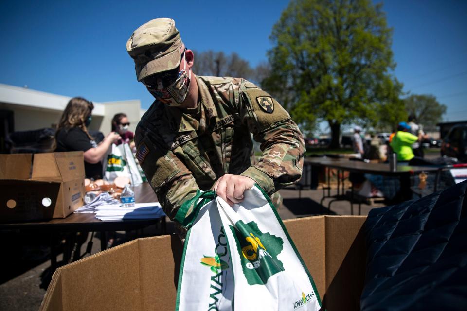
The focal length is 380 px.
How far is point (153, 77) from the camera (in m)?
1.057
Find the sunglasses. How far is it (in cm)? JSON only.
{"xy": [163, 77], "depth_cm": 106.3}
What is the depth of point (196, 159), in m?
1.244
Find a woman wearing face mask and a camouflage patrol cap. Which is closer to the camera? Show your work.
Woman wearing face mask: pixel (81, 137), depth ≈ 213.8 cm
Camouflage patrol cap: pixel (155, 47), depth ≈ 102.8 cm
Compare the depths: 102.8 < 213.8
Closer to the camera: camouflage patrol cap
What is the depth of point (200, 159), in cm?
125.7
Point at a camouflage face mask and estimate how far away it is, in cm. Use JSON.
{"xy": [173, 89], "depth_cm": 109.7}
